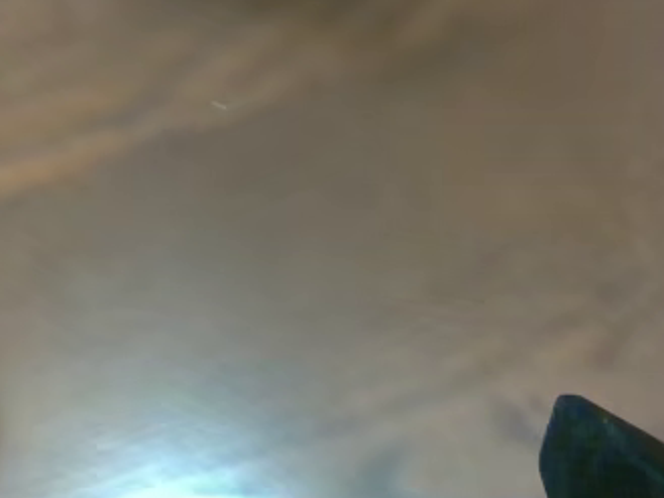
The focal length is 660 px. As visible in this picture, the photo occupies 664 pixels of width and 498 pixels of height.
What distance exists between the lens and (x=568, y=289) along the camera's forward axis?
0.341 metres

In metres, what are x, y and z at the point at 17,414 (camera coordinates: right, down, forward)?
(-0.158, 0.084, 0.313)

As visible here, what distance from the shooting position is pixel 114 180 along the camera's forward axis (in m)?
0.316

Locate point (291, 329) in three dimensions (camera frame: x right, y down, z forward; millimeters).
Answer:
(-21, 39, 327)

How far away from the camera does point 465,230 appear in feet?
1.099

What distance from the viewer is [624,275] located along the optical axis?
0.343 m

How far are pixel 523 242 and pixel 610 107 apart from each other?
7.9 cm

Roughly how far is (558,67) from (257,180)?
15.8 cm

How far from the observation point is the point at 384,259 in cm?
33.1

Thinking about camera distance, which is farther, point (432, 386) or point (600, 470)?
point (432, 386)

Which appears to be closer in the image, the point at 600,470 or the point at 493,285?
the point at 600,470

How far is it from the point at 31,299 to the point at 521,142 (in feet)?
0.839

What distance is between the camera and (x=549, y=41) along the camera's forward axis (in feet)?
1.108

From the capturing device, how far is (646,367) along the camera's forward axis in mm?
345

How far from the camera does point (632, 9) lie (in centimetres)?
34.2

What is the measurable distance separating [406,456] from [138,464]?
13.1 centimetres

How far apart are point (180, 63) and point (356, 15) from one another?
0.091 metres

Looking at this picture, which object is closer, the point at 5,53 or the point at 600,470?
the point at 600,470

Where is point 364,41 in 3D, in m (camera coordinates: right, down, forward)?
(0.015, -0.104, 0.328)

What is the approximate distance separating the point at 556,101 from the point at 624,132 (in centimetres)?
3.6

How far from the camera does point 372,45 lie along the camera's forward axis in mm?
329
